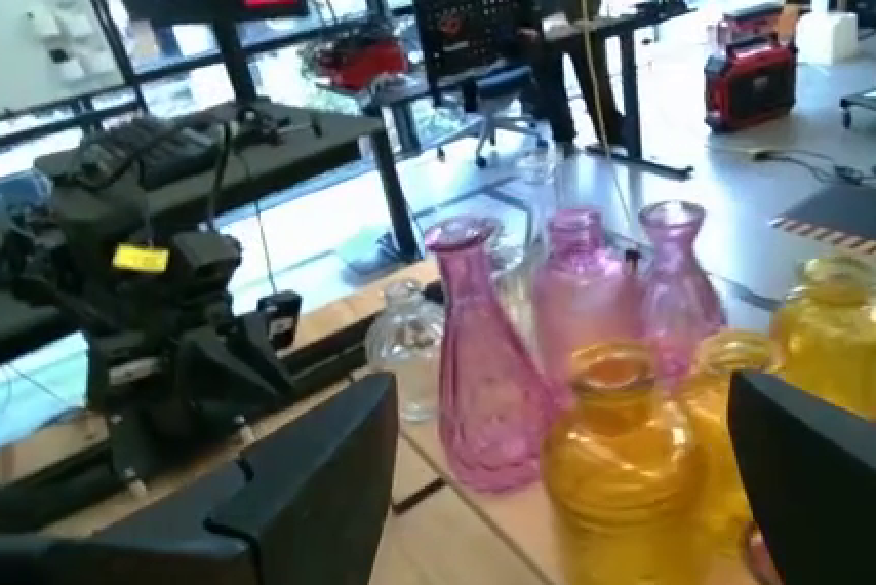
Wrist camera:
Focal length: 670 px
the amber vases located at (624, 479) approach depth from the fingertips ... 99 millimeters
the amber vases located at (624, 479) horizontal side vs hand ... right
Vertical direction from the gripper axis to the amber vases located at (624, 479) in wrist view ... down
